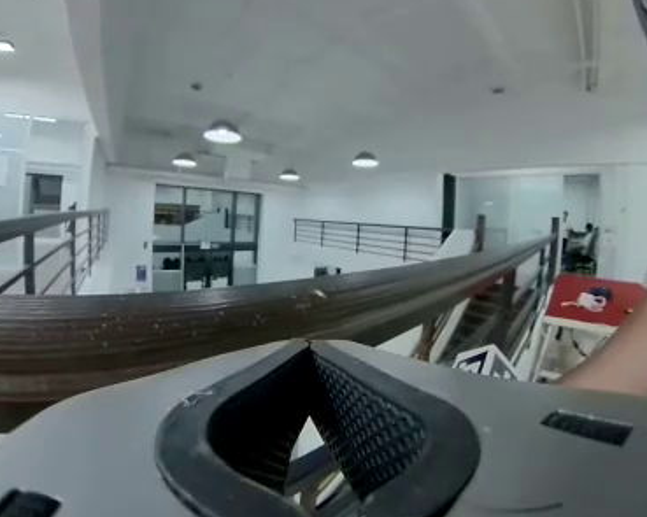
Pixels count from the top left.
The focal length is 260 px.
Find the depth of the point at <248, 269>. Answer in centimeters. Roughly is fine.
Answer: about 945 centimeters
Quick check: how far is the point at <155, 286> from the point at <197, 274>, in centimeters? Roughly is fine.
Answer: about 140 centimeters
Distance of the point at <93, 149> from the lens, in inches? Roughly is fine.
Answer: about 126 inches
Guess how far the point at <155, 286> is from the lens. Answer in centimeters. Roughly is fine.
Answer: about 739 centimeters
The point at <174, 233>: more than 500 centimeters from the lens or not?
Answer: yes
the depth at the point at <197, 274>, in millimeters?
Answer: about 8237 millimeters
